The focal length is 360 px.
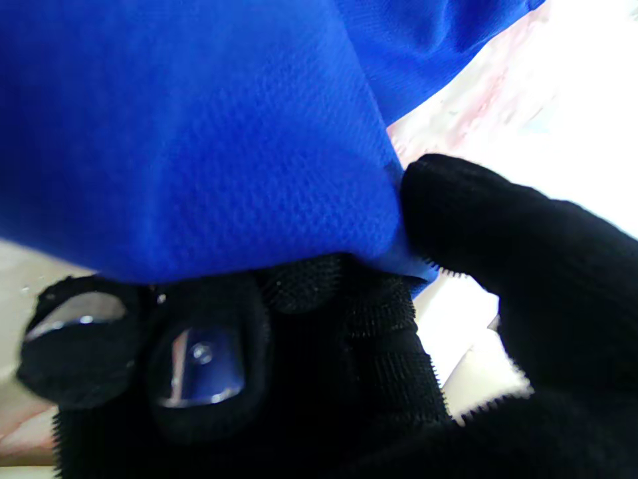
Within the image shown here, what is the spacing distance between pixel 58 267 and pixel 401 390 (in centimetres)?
16.6

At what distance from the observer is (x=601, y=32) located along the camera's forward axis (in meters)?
0.59

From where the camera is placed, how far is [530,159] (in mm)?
573

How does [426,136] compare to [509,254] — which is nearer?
[509,254]

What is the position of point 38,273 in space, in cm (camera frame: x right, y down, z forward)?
(-13.0, 1.6, 16.0)

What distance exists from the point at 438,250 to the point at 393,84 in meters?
0.18

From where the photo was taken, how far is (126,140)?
0.07m

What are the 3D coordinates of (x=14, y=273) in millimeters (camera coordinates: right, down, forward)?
(-135, 15, 152)

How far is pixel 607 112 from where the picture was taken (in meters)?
0.62

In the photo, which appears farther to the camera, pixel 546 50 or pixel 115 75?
pixel 546 50

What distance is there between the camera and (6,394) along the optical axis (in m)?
0.18

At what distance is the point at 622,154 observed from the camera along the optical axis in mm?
580

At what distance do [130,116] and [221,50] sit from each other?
0.074 ft

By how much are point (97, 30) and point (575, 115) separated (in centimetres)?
74.0

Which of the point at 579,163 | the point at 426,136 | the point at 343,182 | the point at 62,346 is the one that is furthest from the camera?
the point at 579,163

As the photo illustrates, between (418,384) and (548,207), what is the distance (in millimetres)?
48

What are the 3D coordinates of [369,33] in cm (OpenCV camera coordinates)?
(2.7, -11.2, 19.9)

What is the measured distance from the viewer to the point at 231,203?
71 mm

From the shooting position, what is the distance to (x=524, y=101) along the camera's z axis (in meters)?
0.52

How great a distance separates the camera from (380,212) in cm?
8.3

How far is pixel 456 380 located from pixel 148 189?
1.296 ft

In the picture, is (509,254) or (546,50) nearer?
(509,254)

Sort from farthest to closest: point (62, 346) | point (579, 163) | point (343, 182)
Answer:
point (579, 163), point (343, 182), point (62, 346)
